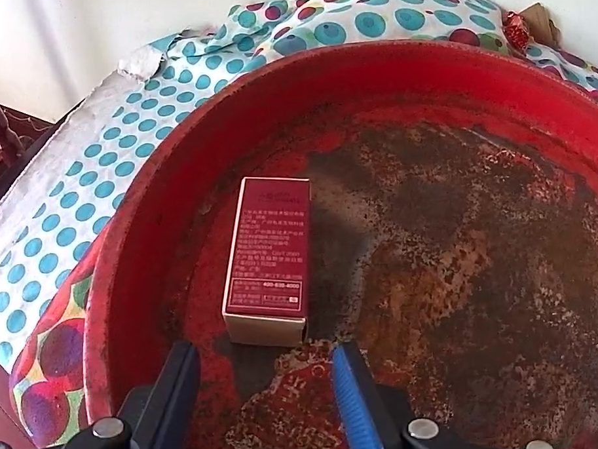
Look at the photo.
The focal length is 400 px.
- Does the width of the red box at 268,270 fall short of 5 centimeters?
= Yes
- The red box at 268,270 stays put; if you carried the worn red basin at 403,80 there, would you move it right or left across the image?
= left
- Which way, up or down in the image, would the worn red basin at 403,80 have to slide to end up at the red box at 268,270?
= down
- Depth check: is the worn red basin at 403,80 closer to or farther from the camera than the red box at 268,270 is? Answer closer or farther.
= farther
